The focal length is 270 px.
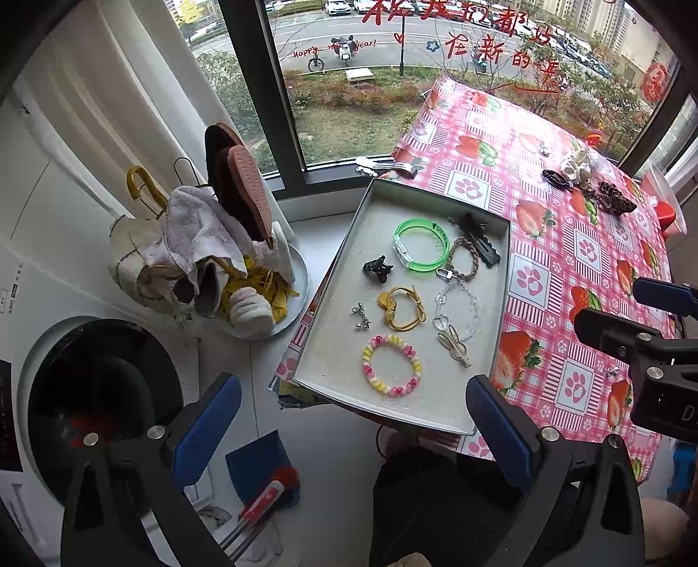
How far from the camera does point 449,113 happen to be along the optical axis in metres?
0.47

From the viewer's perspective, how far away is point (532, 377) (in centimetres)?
28.8

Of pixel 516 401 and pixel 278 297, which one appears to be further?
pixel 278 297

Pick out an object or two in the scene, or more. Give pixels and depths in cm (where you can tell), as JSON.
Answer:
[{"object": "yellow cord bracelet", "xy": [402, 308]}, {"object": "dark round door", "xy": [100, 384]}, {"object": "green bangle", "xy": [421, 244]}, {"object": "metal dish", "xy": [301, 279], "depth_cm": 93.1}, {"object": "shallow grey tray", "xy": [497, 332], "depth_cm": 28.3}, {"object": "pink-yellow bead bracelet", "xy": [391, 365]}]

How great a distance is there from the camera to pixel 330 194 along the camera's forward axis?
94.0 cm

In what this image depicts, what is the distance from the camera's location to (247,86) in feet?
1.55

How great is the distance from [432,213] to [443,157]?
0.15 metres

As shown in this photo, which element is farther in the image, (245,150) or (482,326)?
(245,150)

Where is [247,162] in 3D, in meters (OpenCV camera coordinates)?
(-0.195, -0.253, 0.429)

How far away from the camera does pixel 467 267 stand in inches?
13.29

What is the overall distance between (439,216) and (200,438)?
1.252ft

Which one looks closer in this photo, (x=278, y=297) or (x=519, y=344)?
(x=519, y=344)

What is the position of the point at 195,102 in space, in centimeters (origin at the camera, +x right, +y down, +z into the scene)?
(-33.8, -42.2, 39.3)

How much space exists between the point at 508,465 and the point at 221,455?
99.4cm

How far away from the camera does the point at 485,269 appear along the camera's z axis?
13.26 inches

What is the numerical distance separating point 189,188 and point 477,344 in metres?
0.56

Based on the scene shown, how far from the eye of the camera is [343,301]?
33.2 cm

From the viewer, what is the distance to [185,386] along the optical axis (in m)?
0.74
